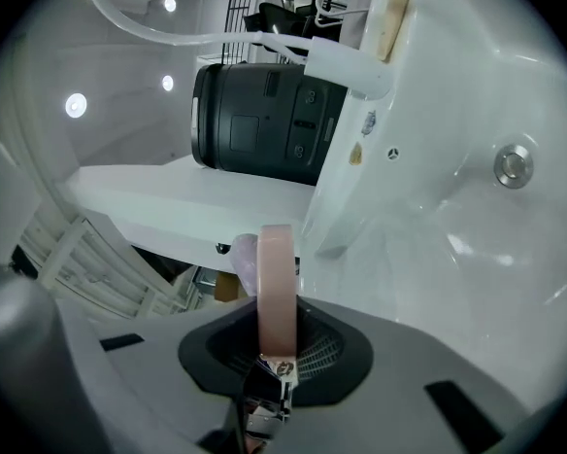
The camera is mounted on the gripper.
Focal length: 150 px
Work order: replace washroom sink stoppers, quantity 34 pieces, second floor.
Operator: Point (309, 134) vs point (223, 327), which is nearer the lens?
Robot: Point (223, 327), it seems.
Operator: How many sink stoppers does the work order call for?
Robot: 34 pieces
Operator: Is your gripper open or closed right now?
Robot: Closed on something pink
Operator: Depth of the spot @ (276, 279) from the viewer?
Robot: 3.6 inches from the camera.
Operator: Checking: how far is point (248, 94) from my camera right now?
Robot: I'd estimate 18.9 inches.
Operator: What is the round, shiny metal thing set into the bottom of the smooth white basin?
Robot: It is the drain of a sink.
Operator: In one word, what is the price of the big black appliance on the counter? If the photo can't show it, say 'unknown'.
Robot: Unknown
